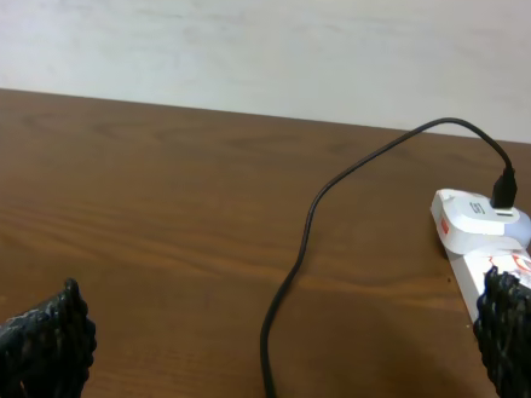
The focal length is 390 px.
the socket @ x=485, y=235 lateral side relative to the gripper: right
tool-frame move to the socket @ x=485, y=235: 16.8 cm right; 10.1 cm down; 19.7 cm forward
